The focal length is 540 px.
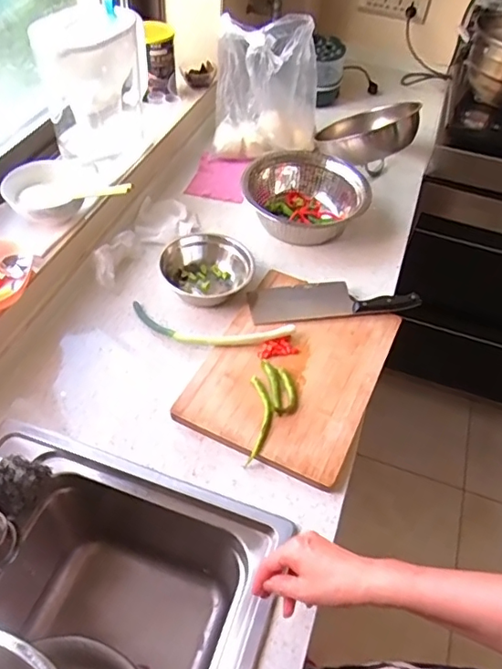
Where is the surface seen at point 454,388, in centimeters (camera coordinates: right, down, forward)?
(67.6, 18.1, 179.0)

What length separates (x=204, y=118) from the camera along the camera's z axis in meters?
1.22

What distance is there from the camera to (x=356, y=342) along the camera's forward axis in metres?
0.91

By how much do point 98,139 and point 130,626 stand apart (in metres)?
0.83

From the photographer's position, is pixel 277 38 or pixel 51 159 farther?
pixel 277 38

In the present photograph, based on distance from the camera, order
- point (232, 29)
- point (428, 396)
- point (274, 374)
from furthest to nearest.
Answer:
point (428, 396)
point (232, 29)
point (274, 374)

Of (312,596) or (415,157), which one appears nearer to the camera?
(312,596)

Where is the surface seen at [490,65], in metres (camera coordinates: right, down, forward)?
(0.534, -0.601, 1.195)

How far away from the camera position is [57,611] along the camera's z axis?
2.636 feet

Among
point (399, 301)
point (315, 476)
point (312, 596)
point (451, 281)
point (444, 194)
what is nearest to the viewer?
point (312, 596)

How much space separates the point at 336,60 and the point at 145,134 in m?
0.61

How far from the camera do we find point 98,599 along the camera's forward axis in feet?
2.69

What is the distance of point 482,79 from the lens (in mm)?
1221

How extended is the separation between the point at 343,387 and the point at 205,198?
0.54 m

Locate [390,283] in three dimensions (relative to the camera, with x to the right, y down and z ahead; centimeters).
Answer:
(25.9, -9.6, 100.0)

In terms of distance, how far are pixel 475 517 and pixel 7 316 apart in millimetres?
1403

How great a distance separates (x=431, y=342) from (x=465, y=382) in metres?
0.22

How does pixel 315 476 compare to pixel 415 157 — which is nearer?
pixel 315 476

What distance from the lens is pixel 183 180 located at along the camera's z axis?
1212 mm

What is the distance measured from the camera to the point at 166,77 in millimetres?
1197

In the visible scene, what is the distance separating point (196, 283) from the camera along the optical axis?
981 millimetres

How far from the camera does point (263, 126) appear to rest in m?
1.21

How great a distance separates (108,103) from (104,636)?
2.938ft
